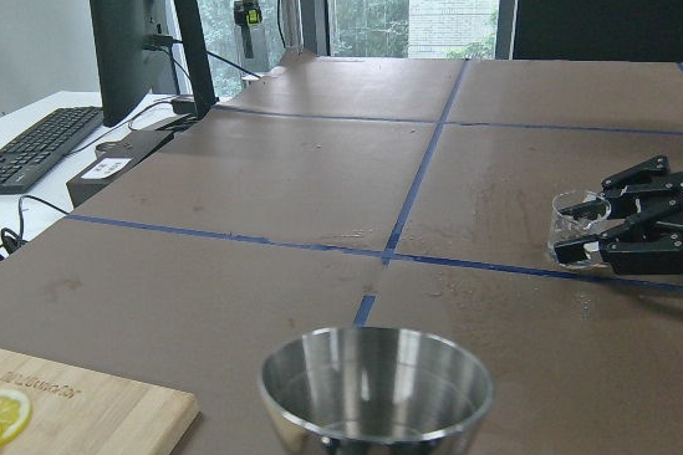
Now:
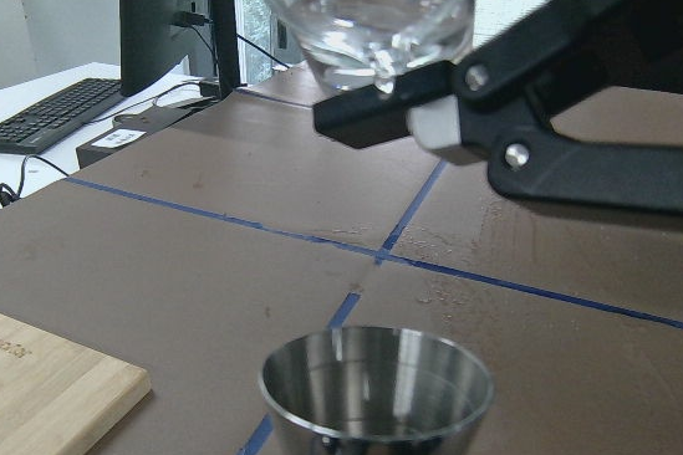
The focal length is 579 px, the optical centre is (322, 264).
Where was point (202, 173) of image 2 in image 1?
[199, 195]
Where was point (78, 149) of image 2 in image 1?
[69, 184]
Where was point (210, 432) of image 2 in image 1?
[264, 443]
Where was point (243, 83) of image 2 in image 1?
[217, 98]
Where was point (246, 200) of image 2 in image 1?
[248, 217]
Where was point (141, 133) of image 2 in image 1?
[127, 160]
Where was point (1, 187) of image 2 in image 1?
[4, 231]
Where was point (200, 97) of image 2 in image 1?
[176, 115]
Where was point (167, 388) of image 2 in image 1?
[214, 408]
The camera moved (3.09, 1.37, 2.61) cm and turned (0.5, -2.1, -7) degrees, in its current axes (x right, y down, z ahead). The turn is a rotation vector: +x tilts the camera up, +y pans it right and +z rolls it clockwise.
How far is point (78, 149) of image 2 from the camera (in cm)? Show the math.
Match in image 1: (69, 184)
Lens distortion: small
Corrected for the turn = (69, 184) rotated by (-0.5, 2.1, 7) degrees = (105, 162)
Shift in x = 105 − 78 = 27 px
Pixels from centre = 105 − 322 = -217 px
Depth = (focal length × move right − pixels from centre × move ahead) ÷ shift = (579 × 3.09 − (-217) × 2.61) ÷ 27 = (1789.11 − (-566.37)) ÷ 27 = 2355.48 ÷ 27 = 87.2 cm
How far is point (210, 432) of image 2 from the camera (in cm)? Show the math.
Match in image 1: (264, 443)
Lens distortion: small
Corrected for the turn = (264, 443) rotated by (-0.5, 2.1, 7) degrees = (264, 441)
Shift in x = 264 − 210 = 54 px
Pixels from centre = 264 − 322 = -58 px
Depth = (focal length × move right − pixels from centre × move ahead) ÷ shift = (579 × 3.09 − (-58) × 2.61) ÷ 54 = (1789.11 − (-151.38)) ÷ 54 = 1940.49 ÷ 54 = 35.9 cm
